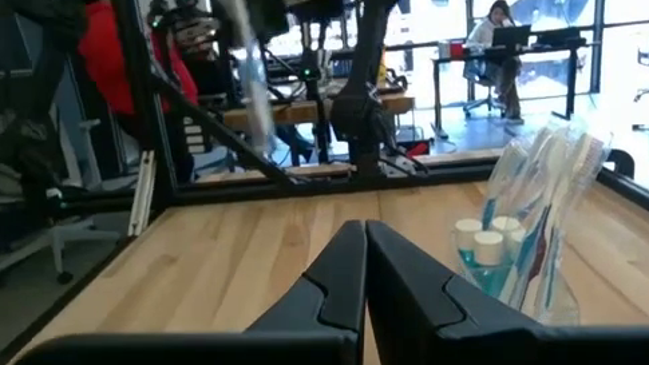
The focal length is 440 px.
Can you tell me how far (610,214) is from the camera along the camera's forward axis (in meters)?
0.56

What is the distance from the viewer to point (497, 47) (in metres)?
3.50

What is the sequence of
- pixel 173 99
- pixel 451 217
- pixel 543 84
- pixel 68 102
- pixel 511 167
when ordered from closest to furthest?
pixel 511 167, pixel 451 217, pixel 173 99, pixel 68 102, pixel 543 84

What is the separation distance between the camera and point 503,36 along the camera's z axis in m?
3.51

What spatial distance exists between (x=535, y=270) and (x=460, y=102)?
3957mm

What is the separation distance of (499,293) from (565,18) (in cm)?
442.7

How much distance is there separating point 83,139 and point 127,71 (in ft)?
7.63

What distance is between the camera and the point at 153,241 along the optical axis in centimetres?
64.5

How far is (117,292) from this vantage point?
0.52 meters

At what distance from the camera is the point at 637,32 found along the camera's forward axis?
374.4 centimetres

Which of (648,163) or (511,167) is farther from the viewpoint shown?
(648,163)

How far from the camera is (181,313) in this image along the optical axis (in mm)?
462

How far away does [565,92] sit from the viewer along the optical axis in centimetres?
385.1

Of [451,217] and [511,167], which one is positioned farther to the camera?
[451,217]

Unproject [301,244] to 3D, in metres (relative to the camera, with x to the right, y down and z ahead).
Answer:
(-0.030, 0.082, 0.587)

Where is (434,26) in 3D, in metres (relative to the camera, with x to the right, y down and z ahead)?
(1.053, -1.503, 4.107)

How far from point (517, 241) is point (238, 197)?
0.52m

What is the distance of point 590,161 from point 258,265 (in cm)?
38.1

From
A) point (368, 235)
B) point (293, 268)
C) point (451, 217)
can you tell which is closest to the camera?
point (368, 235)

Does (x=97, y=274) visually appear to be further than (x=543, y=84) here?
No

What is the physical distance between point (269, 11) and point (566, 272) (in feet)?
1.35

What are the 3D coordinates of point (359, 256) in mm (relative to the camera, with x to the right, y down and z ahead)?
(7, 14, 84)

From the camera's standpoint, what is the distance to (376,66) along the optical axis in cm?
72.9
